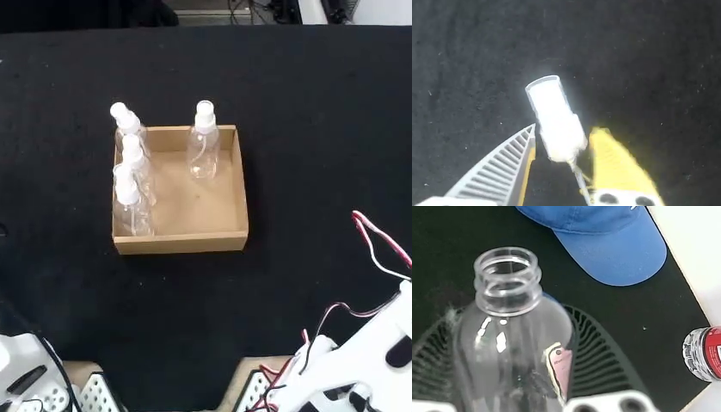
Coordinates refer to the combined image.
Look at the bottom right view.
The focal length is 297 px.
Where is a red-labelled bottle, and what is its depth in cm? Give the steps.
Pixel: (715, 351)
Edges: (715, 326), (715, 381)
Span in the image = 381 - 326 = 55 px
Actual span: about 5.8 cm
Depth = focal length * actual span / span in the image = 297 * 5.8 / 55 = 31.3 cm
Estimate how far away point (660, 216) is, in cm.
40.9
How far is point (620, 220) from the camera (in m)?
0.32
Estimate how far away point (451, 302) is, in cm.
27.5
